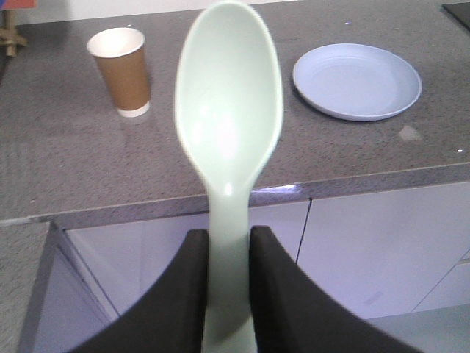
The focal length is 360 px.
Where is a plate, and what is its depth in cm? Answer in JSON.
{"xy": [356, 82], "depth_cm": 68.5}
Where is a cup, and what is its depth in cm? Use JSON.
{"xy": [116, 48], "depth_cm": 61.8}
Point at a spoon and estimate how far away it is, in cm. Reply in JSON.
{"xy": [229, 87], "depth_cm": 13.6}
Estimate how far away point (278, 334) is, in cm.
7.1
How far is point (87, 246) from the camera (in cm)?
59.0
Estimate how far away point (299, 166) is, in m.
0.558
